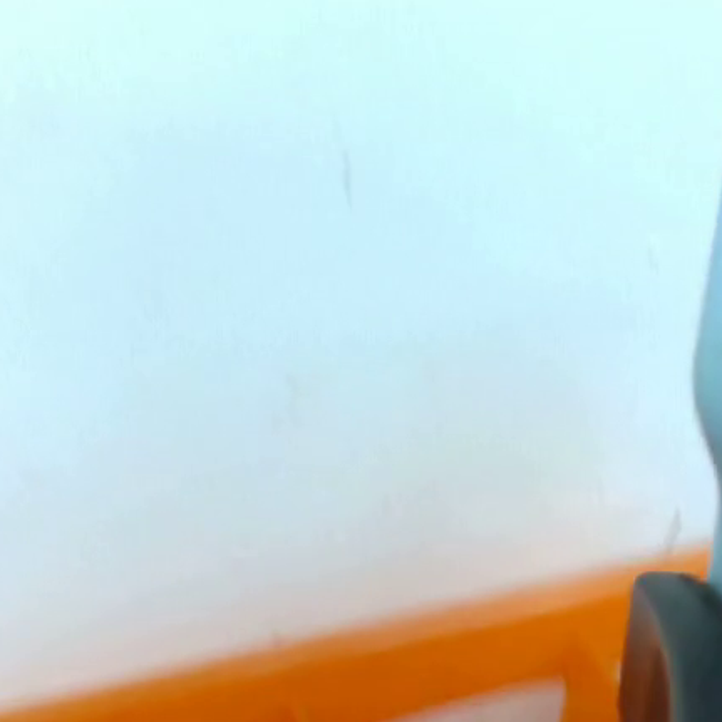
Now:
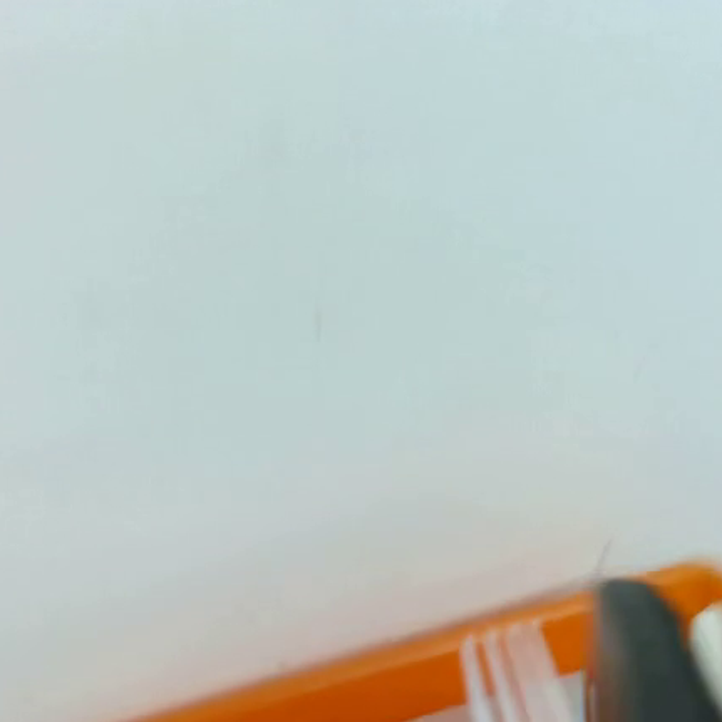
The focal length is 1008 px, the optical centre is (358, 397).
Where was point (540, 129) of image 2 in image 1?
out of view
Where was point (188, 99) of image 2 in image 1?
out of view
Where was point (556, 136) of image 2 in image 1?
out of view
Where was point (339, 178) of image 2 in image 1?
out of view
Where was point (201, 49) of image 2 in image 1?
out of view
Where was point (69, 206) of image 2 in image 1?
out of view
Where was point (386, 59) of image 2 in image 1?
out of view
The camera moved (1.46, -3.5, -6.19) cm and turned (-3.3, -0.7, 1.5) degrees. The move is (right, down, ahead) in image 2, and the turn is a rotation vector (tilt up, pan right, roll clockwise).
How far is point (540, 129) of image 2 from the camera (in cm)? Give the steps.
Match in image 1: out of view, so can't triangulate
Depth by eye ≈ 23.8 cm
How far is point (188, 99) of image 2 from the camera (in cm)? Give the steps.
Match in image 1: out of view, so can't triangulate
Depth by eye ≈ 19.5 cm
